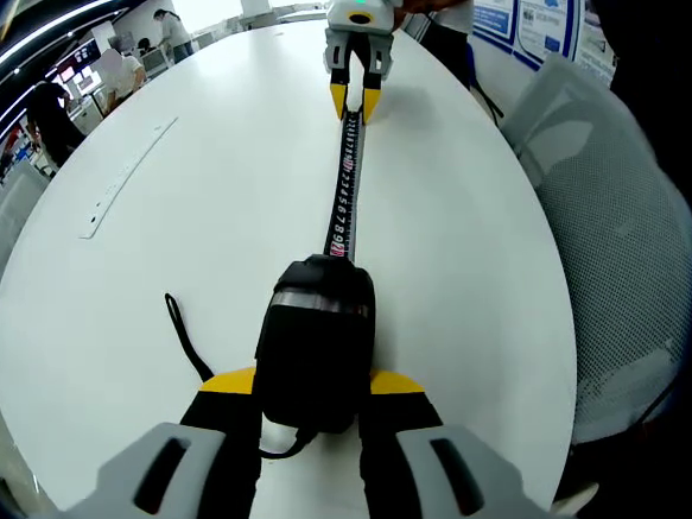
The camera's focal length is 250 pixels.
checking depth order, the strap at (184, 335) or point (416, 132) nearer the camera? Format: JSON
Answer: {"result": "strap at (184, 335)"}
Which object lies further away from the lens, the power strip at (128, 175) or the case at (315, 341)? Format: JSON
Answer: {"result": "power strip"}
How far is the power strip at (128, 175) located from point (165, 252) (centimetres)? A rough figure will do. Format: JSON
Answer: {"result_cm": 26}
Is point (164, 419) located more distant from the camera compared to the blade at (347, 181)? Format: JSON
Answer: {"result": false}
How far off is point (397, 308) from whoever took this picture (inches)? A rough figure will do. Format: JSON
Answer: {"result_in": 7}
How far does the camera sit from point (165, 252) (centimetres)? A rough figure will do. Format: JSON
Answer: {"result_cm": 21}
